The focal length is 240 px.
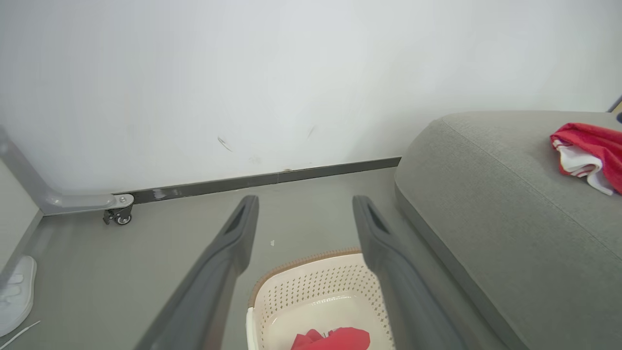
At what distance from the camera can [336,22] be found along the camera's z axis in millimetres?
546

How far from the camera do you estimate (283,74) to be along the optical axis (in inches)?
23.17

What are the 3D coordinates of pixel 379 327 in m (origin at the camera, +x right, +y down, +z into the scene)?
(0.144, 0.327, 0.481)

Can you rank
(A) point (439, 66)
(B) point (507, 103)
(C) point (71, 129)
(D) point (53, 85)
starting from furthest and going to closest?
1. (B) point (507, 103)
2. (A) point (439, 66)
3. (C) point (71, 129)
4. (D) point (53, 85)

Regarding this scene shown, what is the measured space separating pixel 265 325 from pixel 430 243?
1.508ft

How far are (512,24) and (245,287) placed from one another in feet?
3.468

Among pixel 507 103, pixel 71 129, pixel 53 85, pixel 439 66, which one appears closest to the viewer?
pixel 53 85

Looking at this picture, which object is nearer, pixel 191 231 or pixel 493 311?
pixel 493 311

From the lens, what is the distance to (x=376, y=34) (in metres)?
0.595

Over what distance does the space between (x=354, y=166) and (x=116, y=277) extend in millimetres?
754

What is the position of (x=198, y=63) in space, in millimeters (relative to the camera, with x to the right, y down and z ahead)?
(-244, -231, 514)

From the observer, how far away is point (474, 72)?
0.777 meters

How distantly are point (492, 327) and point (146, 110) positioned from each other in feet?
3.028

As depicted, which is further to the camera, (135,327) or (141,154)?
(141,154)

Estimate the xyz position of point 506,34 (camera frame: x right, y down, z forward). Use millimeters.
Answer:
(619, -426, 709)

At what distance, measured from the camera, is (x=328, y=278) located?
1.580ft

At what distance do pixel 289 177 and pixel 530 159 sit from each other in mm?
622

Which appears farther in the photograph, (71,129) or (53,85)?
(71,129)

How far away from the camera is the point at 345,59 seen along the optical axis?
0.614 metres

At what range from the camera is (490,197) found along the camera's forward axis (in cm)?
44.5

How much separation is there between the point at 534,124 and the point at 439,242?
1.151ft

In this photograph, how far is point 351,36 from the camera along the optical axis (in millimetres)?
578

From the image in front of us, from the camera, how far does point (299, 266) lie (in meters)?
0.422
